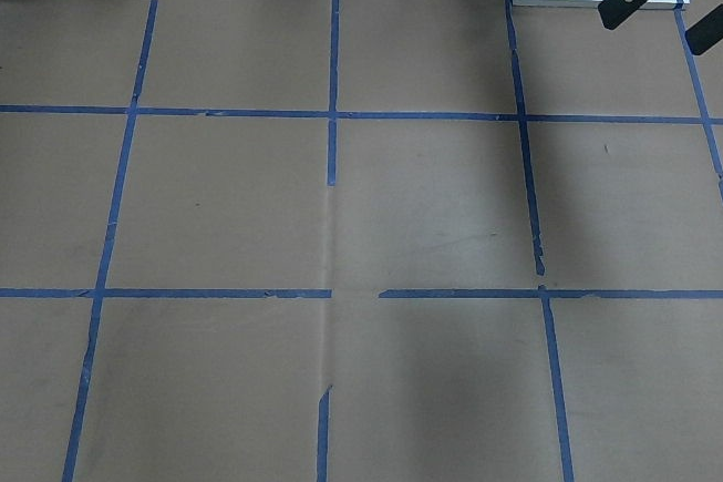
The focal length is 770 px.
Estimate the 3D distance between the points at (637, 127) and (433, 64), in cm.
27.4
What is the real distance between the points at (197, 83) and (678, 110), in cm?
61.8
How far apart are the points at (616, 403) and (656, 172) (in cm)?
29.6
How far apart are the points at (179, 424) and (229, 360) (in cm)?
7.9
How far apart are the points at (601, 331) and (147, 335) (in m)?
0.491
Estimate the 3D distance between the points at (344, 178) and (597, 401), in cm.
37.6
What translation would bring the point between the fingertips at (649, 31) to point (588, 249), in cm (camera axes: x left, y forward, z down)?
-4.0, 33.1, 19.1
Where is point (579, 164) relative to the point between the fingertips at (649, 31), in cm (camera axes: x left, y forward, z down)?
-4.1, 37.8, 9.1
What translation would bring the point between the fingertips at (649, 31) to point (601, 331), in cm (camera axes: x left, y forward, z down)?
-4.0, 27.6, 27.5
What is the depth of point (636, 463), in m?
0.778
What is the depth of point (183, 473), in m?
0.751
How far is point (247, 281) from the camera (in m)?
0.858
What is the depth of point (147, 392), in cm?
79.2
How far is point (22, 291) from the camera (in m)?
0.834
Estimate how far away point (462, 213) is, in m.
0.905
